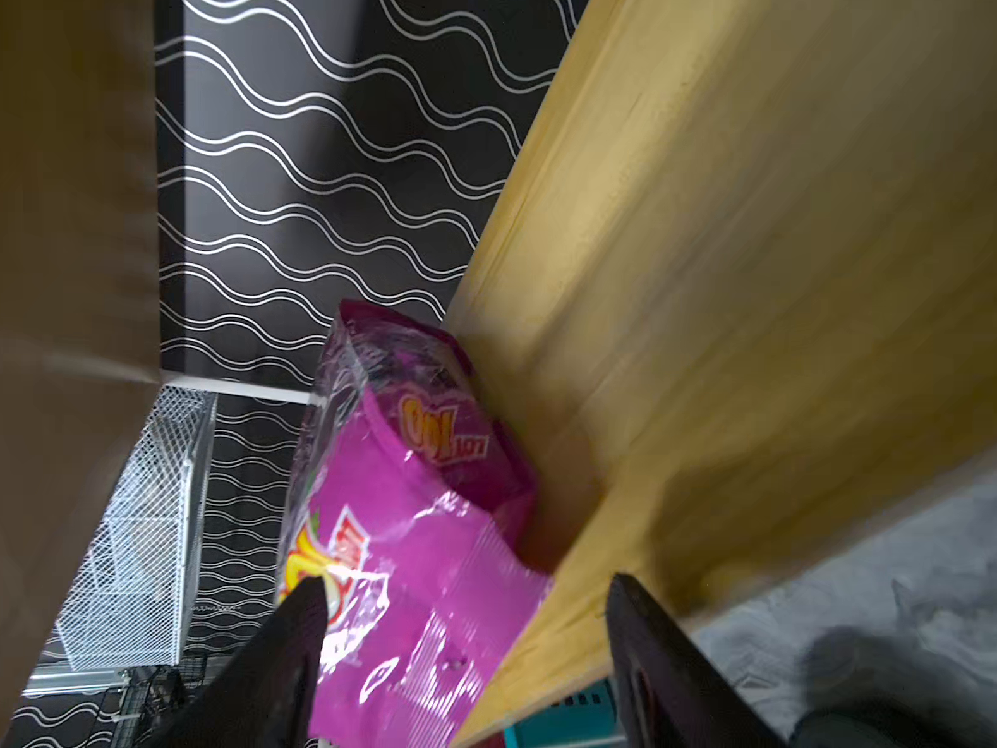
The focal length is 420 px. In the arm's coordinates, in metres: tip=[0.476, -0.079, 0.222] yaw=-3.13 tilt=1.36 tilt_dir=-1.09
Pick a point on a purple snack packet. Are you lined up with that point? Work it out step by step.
Purple snack packet: pixel (409, 496)
Spot straight below the gripper: (927, 621)
Error right in the picture ≈ -0.026 m
Error up in the picture ≈ 0.028 m
Picture right, in the arm's axes = (cos(yaw), sin(yaw)) = (cos(-3.13), sin(-3.13)) = (-1.000, -0.012)
Picture up, in the arm's axes = (-sin(yaw), cos(yaw)) = (0.012, -1.000)
Move = error right × picture right + error up × picture up = -0.026 × (-1.000, -0.012) + 0.028 × (0.012, -1.000) = (0.026, -0.028) m
Goal = tip + move = (0.476, -0.079) + (0.026, -0.028) = (0.502, -0.107) m
Distance to move = √(0.026² + (-0.028)²) = 0.038 m
Lined up (within 0.02 m)? 0.038 ≥ 0.02, so no
